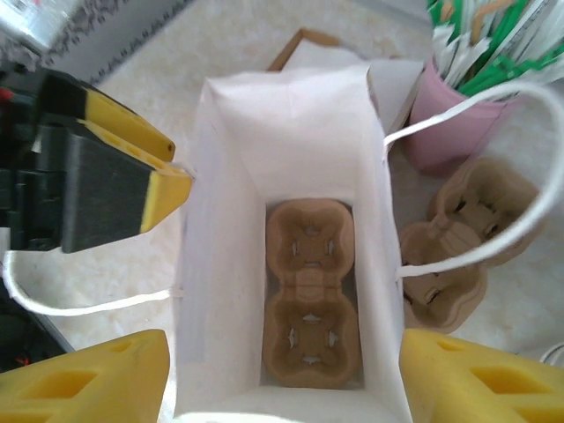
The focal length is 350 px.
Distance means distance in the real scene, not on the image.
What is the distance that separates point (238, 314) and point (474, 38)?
1.118 ft

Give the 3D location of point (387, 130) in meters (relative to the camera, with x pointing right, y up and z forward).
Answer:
(0.139, 0.111, 0.457)

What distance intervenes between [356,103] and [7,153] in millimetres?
207

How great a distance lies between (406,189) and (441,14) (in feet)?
0.730

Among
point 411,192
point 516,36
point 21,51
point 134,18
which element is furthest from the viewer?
point 134,18

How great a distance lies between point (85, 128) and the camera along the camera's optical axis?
0.515ft

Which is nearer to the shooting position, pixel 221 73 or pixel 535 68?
pixel 535 68

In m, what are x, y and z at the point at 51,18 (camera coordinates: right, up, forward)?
(-0.099, 0.084, 0.147)

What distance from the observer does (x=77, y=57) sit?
2.045 ft

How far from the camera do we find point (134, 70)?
615 millimetres

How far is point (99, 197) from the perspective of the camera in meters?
0.158

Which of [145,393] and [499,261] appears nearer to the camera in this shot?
[145,393]

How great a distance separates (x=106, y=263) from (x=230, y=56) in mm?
394

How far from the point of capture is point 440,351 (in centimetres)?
7.6

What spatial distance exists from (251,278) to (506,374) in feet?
0.952

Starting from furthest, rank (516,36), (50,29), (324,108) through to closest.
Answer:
(516,36) > (324,108) > (50,29)

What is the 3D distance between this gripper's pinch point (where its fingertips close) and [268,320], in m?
0.308

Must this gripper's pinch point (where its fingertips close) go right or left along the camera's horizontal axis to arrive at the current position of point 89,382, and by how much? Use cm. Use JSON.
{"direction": "left", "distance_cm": 3.7}

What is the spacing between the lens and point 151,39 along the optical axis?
0.644 meters

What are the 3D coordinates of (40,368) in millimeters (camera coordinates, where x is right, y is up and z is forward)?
(-49, -31, 70)

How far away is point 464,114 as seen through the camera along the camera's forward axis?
35.1 cm

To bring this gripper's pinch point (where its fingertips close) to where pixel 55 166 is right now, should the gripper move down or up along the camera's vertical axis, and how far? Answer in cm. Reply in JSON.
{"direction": "up", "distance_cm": 5.6}

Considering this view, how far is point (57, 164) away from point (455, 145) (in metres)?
0.396

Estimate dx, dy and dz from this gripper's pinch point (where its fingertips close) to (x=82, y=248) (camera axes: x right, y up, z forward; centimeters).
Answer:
(-9.7, 2.0, 7.2)

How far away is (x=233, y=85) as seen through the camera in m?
0.244

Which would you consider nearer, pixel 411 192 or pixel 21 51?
pixel 411 192

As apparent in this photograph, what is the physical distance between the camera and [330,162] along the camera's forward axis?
338 mm
